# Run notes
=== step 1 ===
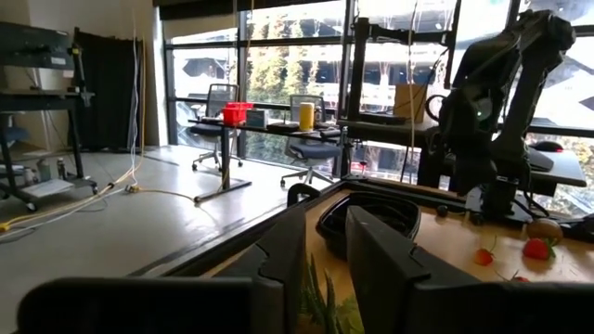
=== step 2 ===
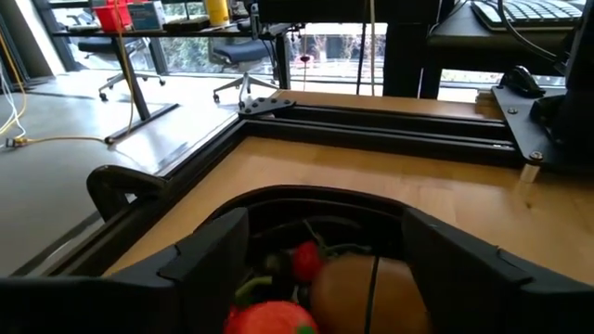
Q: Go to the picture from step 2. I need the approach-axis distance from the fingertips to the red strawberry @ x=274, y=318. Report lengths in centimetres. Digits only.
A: 1.3
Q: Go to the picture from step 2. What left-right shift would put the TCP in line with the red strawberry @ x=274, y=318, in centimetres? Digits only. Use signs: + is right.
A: -2.2
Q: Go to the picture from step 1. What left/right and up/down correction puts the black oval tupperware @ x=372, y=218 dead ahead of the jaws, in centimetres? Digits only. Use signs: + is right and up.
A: (1.2, 1.0)
